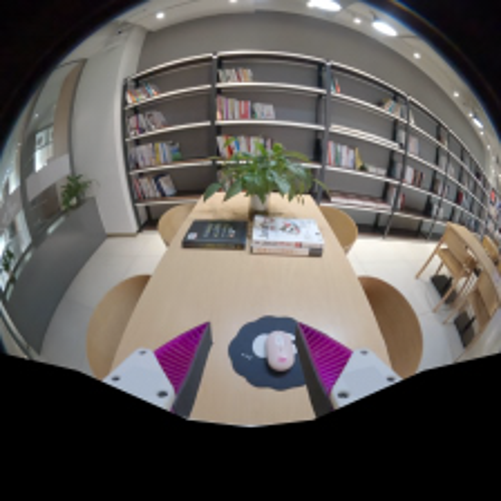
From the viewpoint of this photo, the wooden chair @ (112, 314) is 0.540 metres away.
